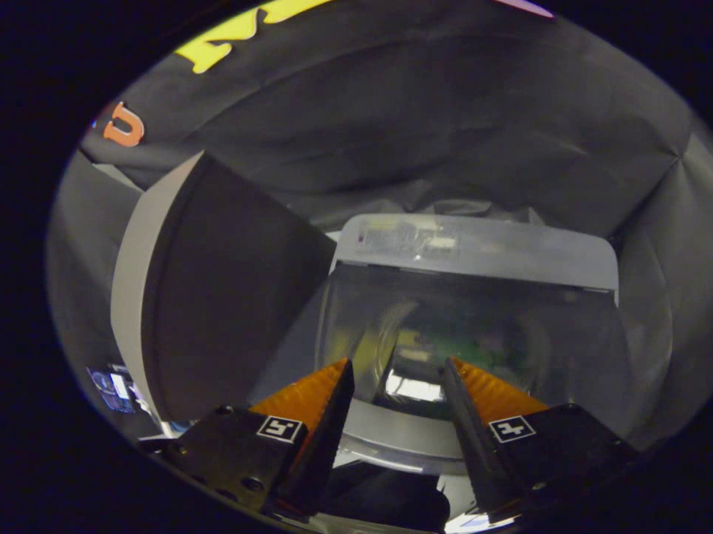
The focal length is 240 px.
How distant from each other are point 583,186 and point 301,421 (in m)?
0.758

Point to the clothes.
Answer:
[456,345]

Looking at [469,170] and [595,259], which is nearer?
[595,259]

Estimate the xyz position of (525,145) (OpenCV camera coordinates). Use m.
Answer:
(0.424, -0.383, 0.434)

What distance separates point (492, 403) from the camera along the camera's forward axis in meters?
0.078

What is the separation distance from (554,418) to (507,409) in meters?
0.025

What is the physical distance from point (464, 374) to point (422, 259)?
17.7 centimetres

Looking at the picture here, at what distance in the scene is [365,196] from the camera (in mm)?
978

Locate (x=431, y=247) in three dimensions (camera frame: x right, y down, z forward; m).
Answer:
(0.086, -0.027, 0.268)

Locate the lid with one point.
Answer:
[486,334]

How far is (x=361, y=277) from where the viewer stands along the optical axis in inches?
12.33

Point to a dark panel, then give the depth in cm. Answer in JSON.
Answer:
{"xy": [233, 297], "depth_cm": 24.1}

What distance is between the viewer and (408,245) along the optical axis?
280mm

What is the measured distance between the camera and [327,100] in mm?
419

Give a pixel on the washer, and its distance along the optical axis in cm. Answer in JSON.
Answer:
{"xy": [479, 256], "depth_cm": 24.0}

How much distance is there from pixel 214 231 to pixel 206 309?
0.295 feet

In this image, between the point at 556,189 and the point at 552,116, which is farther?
the point at 556,189

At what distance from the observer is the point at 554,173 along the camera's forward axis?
439 millimetres

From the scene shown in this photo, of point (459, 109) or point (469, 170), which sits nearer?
point (459, 109)

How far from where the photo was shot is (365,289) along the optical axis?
0.309 m

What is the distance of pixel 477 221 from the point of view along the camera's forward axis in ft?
0.812
